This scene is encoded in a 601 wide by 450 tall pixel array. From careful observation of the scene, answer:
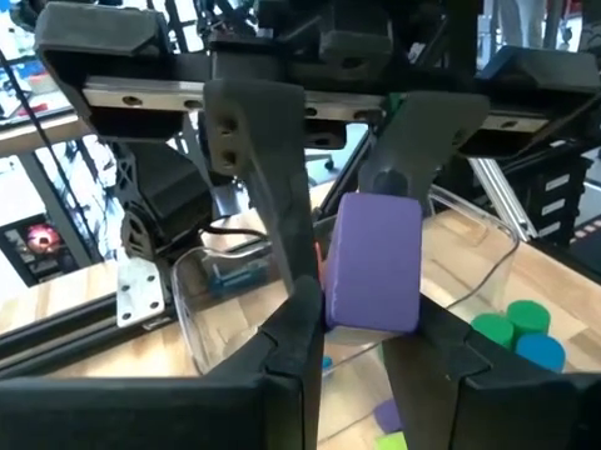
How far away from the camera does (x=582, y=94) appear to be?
0.142m

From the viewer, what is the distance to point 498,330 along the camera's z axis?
0.287 metres

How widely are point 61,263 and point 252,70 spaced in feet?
6.640

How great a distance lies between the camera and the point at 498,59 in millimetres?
145

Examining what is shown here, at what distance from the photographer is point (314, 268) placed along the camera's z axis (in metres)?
0.126

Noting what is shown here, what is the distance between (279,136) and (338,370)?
0.917 ft

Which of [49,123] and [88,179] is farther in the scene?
[88,179]

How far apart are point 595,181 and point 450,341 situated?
2.344 metres

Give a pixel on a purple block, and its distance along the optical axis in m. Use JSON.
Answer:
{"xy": [374, 263], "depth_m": 0.071}

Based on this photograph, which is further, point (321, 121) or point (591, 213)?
point (591, 213)

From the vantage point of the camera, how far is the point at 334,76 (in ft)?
0.447

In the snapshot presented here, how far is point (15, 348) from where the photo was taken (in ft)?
1.451

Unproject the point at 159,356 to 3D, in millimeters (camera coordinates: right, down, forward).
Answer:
(-142, 134, 411)

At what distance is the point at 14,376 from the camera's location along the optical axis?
0.413m

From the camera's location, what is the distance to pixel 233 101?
12.0cm

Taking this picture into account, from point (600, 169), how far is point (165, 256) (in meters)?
2.321

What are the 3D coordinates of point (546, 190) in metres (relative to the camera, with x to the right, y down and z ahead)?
(0.361, -0.051, 0.581)

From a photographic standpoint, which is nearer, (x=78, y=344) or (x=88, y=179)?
(x=78, y=344)
